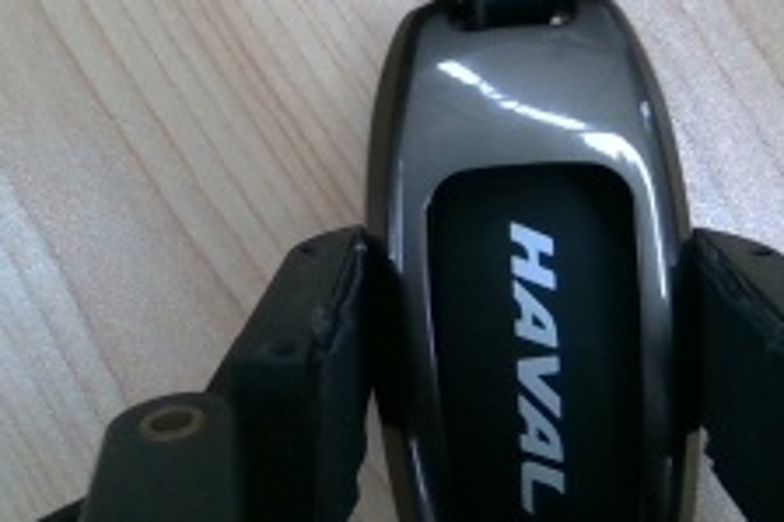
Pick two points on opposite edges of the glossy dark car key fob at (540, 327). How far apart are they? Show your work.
Physical size ≈ 2.9 cm
Edge pixels: (404, 332), (670, 323)
Apparent size = sqrt((670 - 404)^2 + (332 - 323)^2) = 266 px
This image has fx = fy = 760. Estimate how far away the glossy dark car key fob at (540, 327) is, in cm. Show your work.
Distance = focal length * physical size / apparent size = 760 * 2.9 / 266 = 8.3 cm
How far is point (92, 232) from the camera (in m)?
0.111
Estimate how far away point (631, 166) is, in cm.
8.1
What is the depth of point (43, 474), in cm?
11.0
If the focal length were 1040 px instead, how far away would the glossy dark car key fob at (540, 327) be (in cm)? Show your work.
Distance = focal length * physical size / apparent size = 1040 * 2.9 / 266 = 11.3 cm
